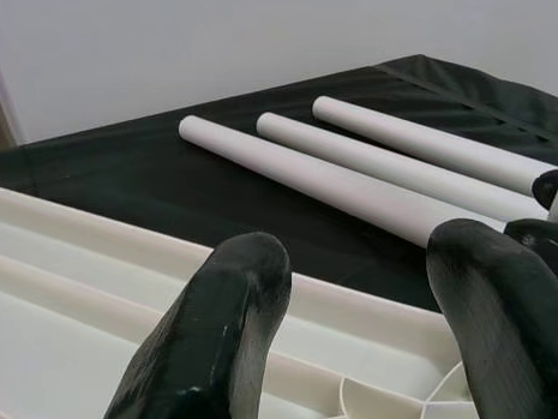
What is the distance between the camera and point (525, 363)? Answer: 6.1 centimetres
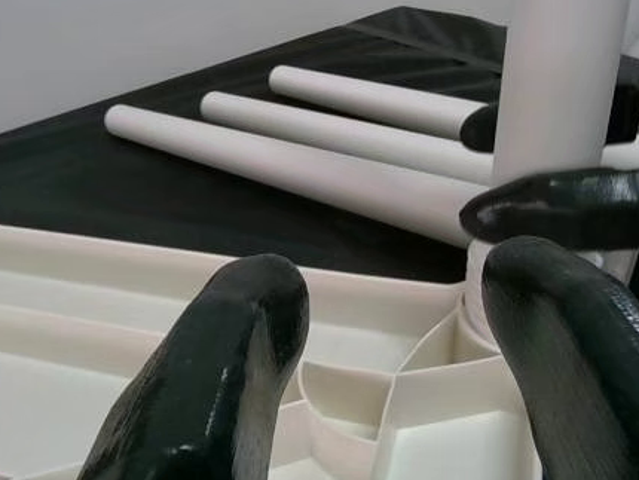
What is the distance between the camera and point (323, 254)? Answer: 32.1 centimetres
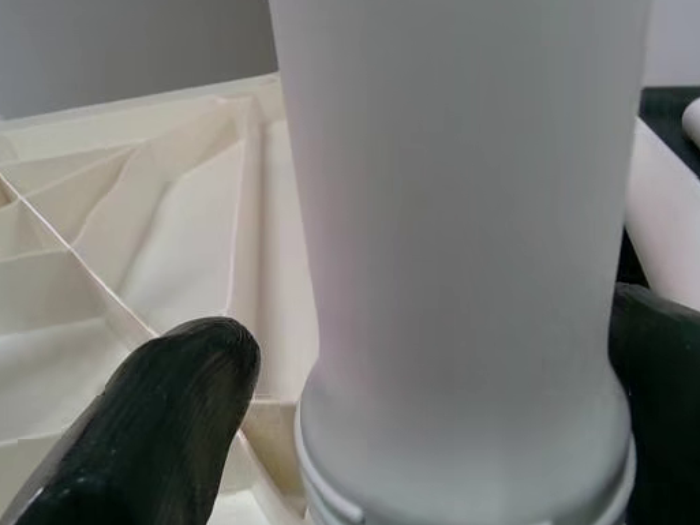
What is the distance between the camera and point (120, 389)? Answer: 6.7 centimetres
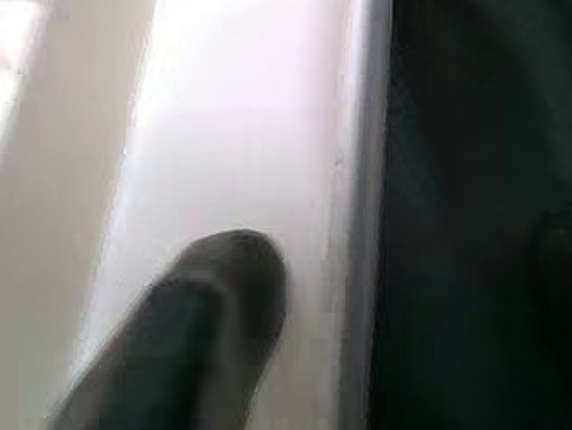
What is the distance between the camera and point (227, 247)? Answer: 8.9 centimetres
